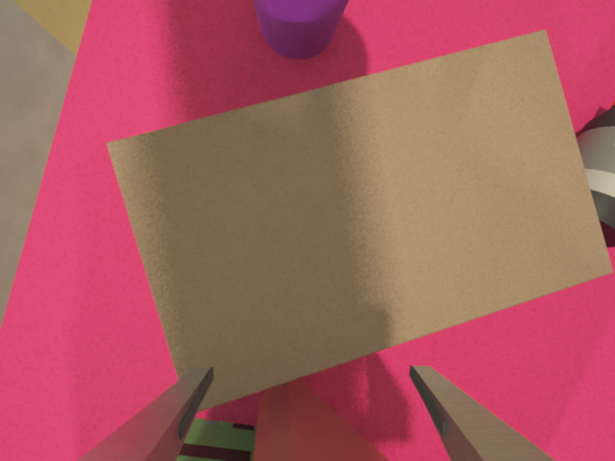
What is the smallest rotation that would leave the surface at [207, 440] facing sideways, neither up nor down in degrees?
0°
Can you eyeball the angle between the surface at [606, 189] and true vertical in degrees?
60°
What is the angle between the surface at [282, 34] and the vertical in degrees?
6°
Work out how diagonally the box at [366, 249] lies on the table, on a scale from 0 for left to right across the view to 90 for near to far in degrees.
16°
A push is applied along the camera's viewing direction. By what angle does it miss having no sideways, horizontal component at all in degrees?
5°
